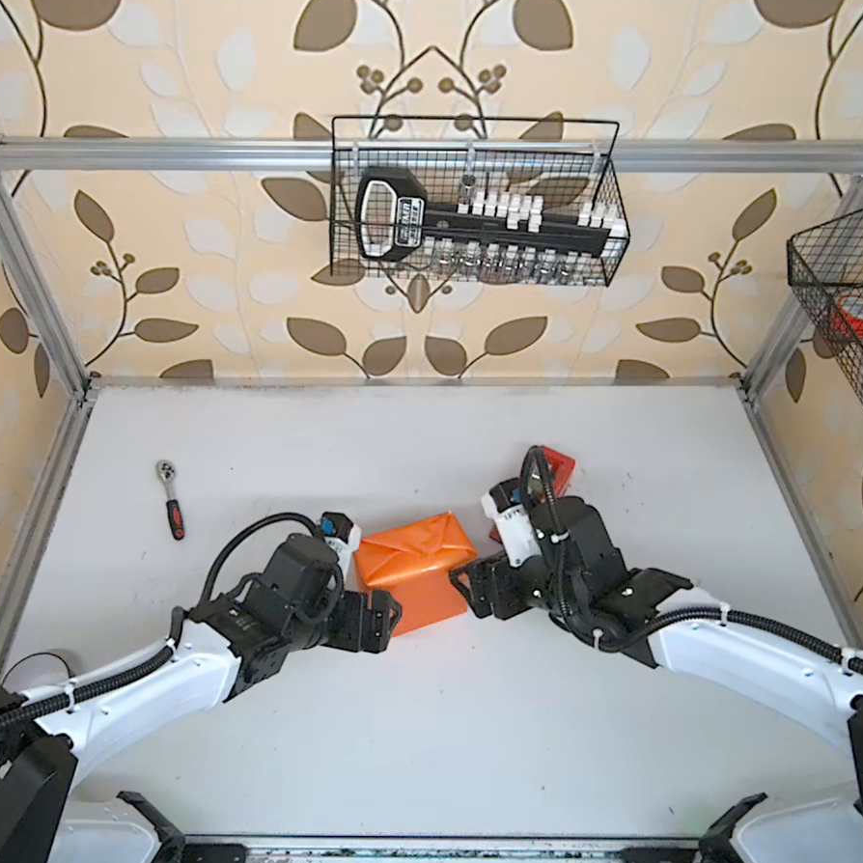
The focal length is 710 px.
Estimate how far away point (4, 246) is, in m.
1.024
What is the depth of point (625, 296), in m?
1.133
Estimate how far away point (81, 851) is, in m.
0.542
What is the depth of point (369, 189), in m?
0.826
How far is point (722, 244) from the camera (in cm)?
105.3
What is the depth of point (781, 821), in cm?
58.8
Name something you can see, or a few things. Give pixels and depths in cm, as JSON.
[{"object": "red handled ratchet wrench", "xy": [166, 471], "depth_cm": 108.8}, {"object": "black socket set holder", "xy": [393, 214], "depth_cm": 85.2}]
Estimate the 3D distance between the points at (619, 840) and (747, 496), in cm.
55.2
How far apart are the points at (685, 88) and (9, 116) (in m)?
0.858
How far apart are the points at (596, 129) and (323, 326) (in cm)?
49.6
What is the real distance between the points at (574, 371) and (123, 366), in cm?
79.3
